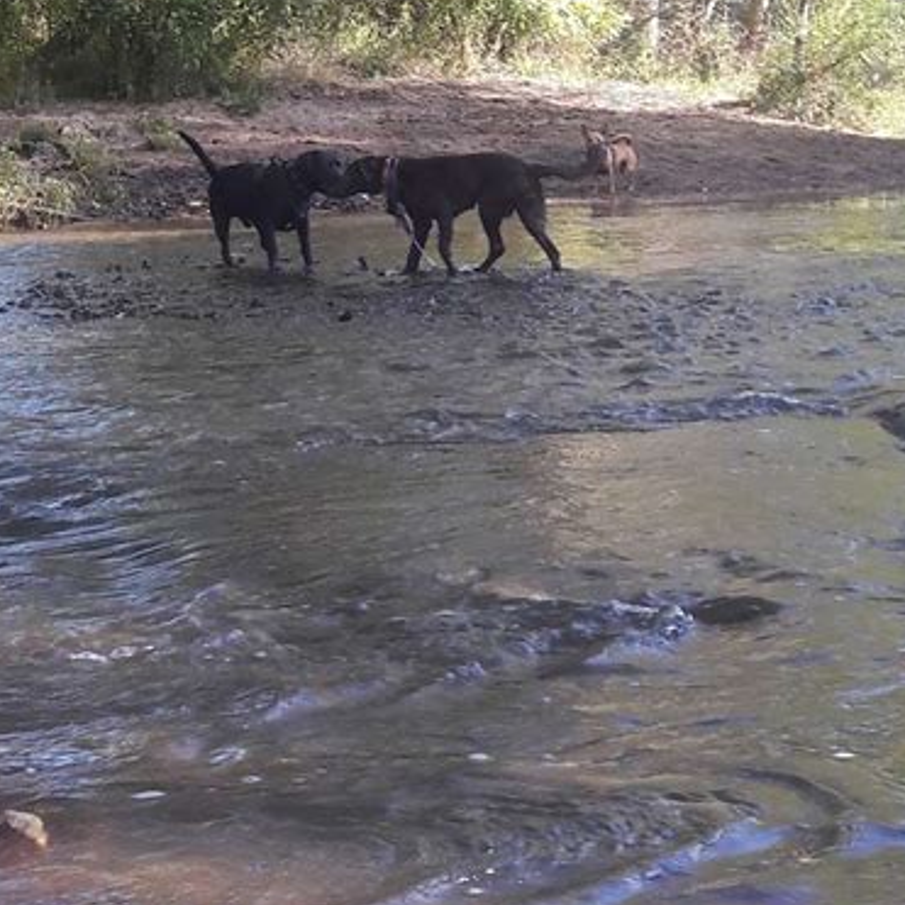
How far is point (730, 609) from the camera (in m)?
4.594
